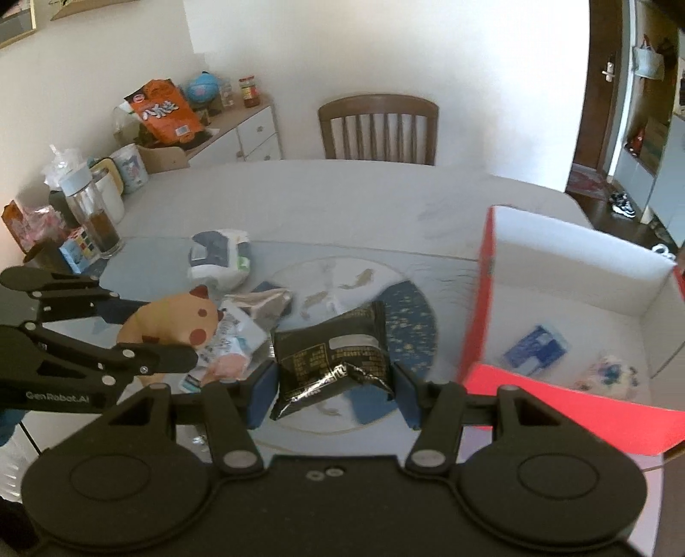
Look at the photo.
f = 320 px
**Question:** What's the extra depth of point x=266, y=62 beyond the orange snack bag at x=165, y=114? Round it.
**Answer:** 13 inches

**Question:** Depth reading at point x=165, y=193? Round it.
**Answer:** 27 inches

**Question:** Can you tell how far the black snack packet is from the camera? Round it.
**Answer:** 5 inches

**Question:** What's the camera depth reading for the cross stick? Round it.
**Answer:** I don't see the cross stick anywhere in the frame.

**Question:** Is point x=589, y=188 nearer to the camera than point x=133, y=339, or the other way round?
**Answer:** point x=133, y=339

**Question:** Find a crumpled silver wrapper. Give the pixel, then the depth in inches.
**Answer:** x=261, y=302, 14 inches

